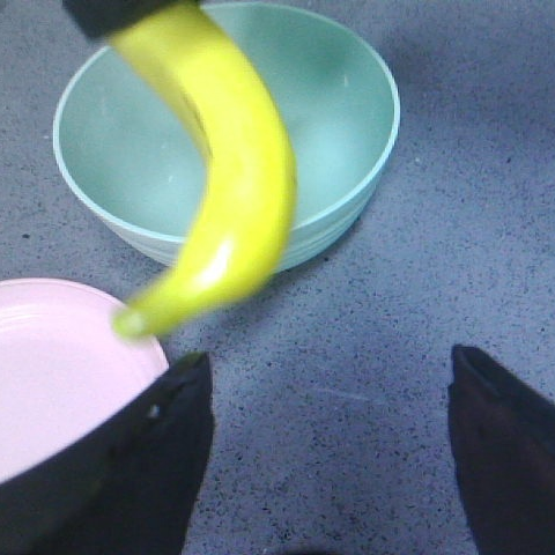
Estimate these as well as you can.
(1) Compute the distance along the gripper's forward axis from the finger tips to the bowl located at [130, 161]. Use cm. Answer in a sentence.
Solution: The axial distance from the jaws to the bowl located at [130, 161] is 27.6 centimeters.
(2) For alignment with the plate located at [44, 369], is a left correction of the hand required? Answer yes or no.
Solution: Yes
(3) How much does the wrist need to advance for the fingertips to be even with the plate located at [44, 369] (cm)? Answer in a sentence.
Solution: Looking down the gripper's axis, the fingertips are behind the plate located at [44, 369] by 19.4 centimeters.
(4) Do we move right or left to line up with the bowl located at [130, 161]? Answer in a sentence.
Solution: The side of the gripper that the bowl located at [130, 161] is on is the left.
